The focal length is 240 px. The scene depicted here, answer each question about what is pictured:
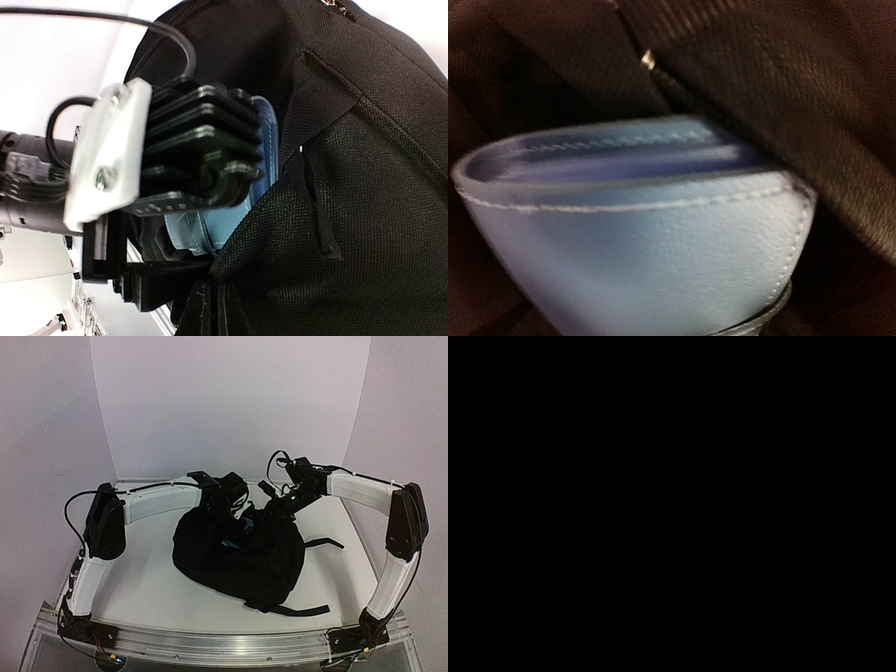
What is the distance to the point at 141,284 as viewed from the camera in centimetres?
10.6

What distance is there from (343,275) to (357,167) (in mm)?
63

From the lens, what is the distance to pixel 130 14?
520 mm

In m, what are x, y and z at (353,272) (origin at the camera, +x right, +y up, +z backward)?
(0.075, -0.058, -0.112)

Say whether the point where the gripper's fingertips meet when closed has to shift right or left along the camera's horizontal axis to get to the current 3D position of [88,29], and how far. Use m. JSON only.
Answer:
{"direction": "left", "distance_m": 0.344}

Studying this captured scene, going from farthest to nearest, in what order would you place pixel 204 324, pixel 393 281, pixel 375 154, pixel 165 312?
pixel 165 312
pixel 375 154
pixel 393 281
pixel 204 324

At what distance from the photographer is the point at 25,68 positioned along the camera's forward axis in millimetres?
447

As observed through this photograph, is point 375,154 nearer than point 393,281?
No

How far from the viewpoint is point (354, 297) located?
0.108m

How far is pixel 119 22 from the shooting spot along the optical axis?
1.763 ft

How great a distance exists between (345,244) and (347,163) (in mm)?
48

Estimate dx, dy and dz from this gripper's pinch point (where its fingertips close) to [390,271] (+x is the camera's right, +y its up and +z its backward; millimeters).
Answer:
(93, -6, -8)

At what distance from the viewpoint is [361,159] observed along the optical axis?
4.95 inches

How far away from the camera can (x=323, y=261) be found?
0.379 feet

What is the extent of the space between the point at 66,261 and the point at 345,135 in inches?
76.92

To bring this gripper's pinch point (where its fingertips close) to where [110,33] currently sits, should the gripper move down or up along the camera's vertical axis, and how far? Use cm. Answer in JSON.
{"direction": "up", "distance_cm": 41.9}

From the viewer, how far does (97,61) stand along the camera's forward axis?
22.50 inches

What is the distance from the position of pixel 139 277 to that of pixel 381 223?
0.433ft

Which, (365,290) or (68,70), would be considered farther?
(68,70)

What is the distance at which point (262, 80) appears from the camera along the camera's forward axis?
0.177 meters

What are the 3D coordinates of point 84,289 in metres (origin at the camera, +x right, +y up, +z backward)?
(-0.501, -0.452, -0.724)

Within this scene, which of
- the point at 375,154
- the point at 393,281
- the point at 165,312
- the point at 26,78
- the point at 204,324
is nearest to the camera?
the point at 204,324

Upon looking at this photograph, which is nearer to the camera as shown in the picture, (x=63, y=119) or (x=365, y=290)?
(x=365, y=290)

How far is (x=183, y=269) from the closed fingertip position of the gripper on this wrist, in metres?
0.037

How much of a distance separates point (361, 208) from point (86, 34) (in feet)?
2.255

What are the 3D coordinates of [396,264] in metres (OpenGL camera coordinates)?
(0.098, -0.053, -0.101)

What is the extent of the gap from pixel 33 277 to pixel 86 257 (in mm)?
1914
